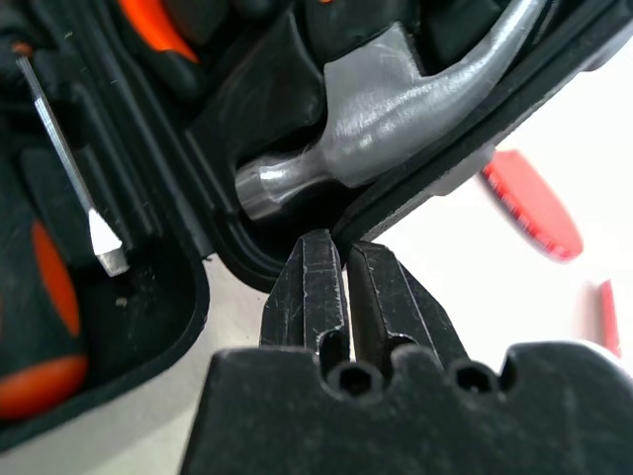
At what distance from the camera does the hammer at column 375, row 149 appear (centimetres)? 10.4
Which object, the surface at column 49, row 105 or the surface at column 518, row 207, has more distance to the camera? surface at column 518, row 207
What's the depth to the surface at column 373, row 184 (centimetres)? 11.0
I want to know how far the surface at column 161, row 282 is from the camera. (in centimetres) 12.9
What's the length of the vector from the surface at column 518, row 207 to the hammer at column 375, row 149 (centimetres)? 23.9
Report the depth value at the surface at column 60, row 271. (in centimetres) 11.1
